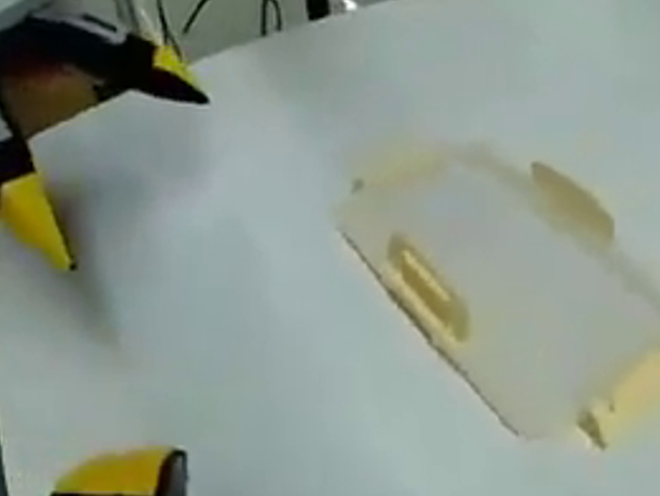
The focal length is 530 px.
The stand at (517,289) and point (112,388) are 21.3 cm apart.
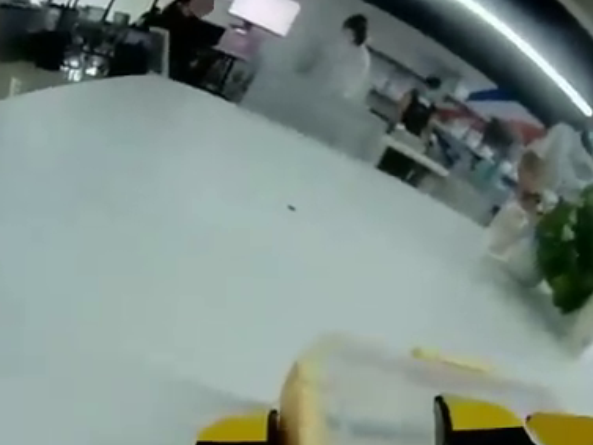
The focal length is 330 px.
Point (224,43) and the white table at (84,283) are 291.6 cm apart.
